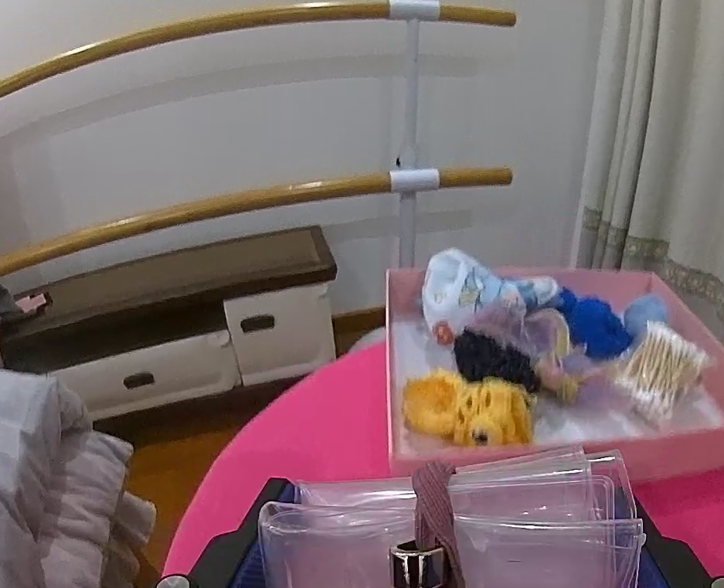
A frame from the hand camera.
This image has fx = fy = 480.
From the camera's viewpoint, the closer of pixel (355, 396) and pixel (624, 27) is pixel (355, 396).
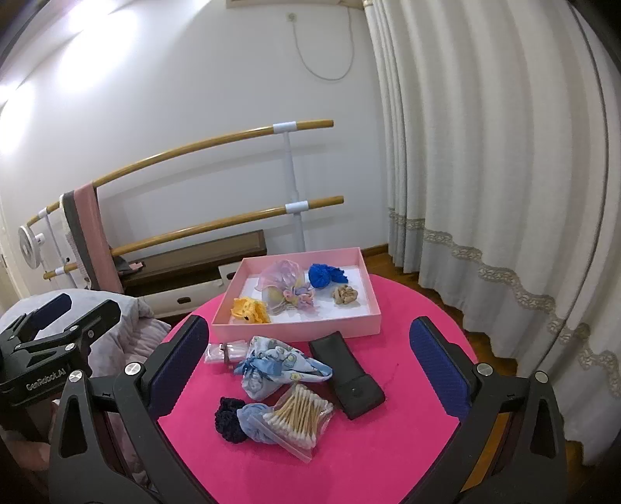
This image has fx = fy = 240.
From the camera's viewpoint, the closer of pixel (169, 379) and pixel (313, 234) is pixel (169, 379).
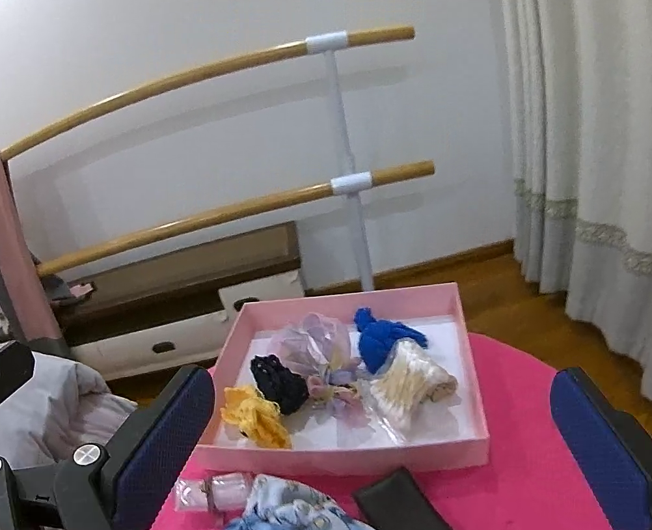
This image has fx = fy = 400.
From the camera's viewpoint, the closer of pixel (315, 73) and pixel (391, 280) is pixel (315, 73).
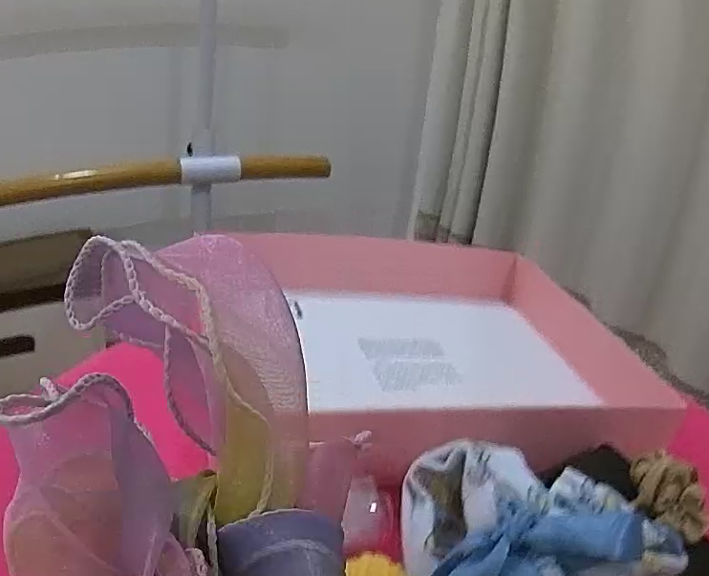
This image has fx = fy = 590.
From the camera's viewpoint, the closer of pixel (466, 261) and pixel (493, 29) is pixel (466, 261).
